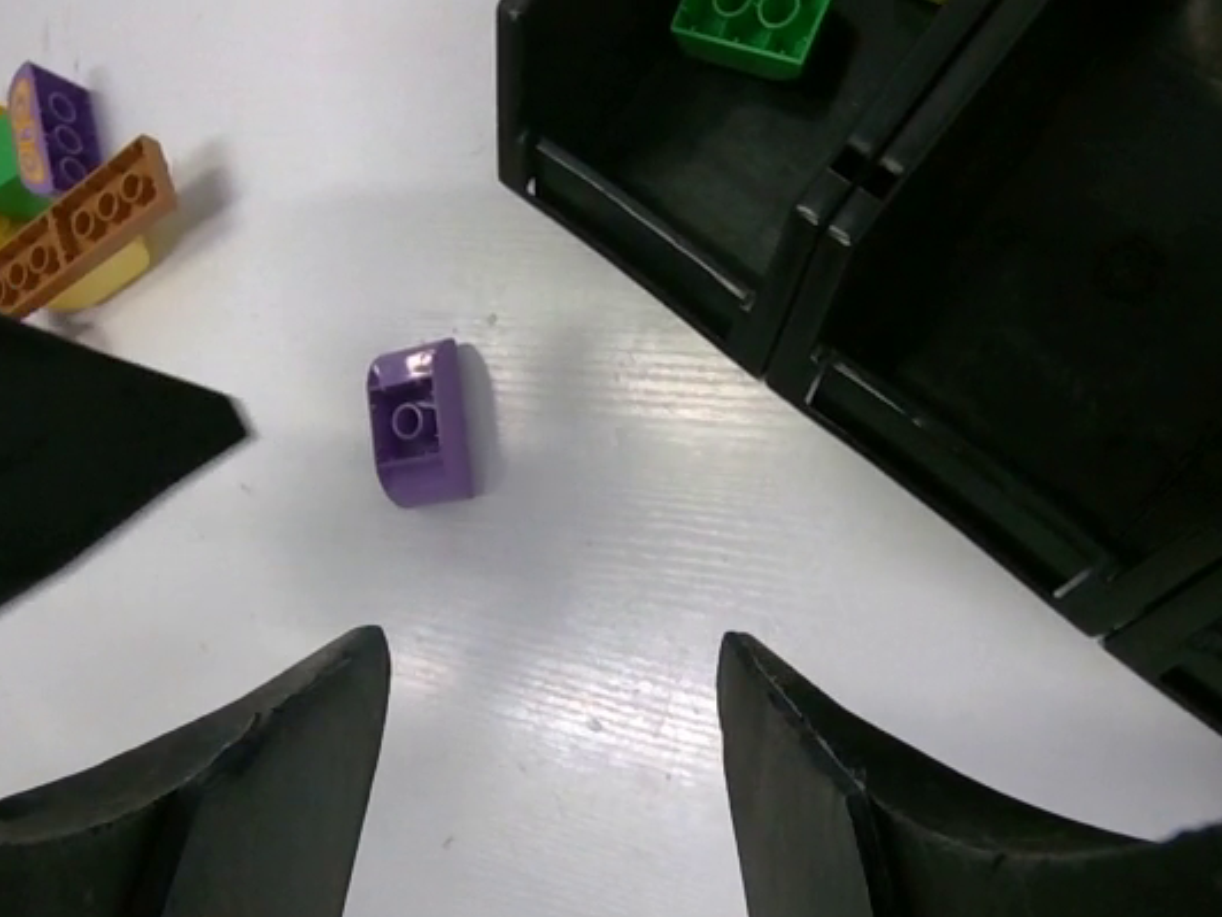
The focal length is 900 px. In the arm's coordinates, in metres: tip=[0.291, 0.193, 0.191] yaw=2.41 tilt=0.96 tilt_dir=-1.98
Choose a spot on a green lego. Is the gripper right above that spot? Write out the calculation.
Green lego: at (759, 35)
Going straight down, the gripper lands at: (784, 602)
Offset right in the image ~ -0.002 m
Offset up in the image ~ 0.185 m
Image right, in the arm's axes = (cos(yaw), sin(yaw)) = (cos(2.41), sin(2.41)) = (-0.744, 0.668)
Image up, in the arm's axes = (-sin(yaw), cos(yaw)) = (-0.668, -0.744)
Move = offset right * image right + offset up * image up = -0.002 * (-0.744, 0.668) + 0.185 * (-0.668, -0.744) = (-0.122, -0.139) m
Goal = tip + move = (0.291, 0.193) + (-0.122, -0.139) = (0.169, 0.054) m
Length of the move = sqrt((-0.122)**2 + (-0.139)**2) = 0.185 m
Lined up (within 0.02 m)? 0.185 >= 0.02, so no
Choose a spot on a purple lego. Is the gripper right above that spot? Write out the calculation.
Purple lego: at (416, 403)
Going straight down, the gripper lands at: (784, 602)
Offset right in the image ~ -0.136 m
Offset up in the image ~ 0.075 m
Image right, in the arm's axes = (cos(yaw), sin(yaw)) = (cos(2.41), sin(2.41)) = (-0.744, 0.668)
Image up, in the arm's axes = (-sin(yaw), cos(yaw)) = (-0.668, -0.744)
Move = offset right * image right + offset up * image up = -0.136 * (-0.744, 0.668) + 0.075 * (-0.668, -0.744) = (0.051, -0.147) m
Goal = tip + move = (0.291, 0.193) + (0.051, -0.147) = (0.342, 0.046) m
Length of the move = sqrt(0.051**2 + (-0.147)**2) = 0.156 m
Lined up (within 0.02 m)? 0.156 >= 0.02, so no
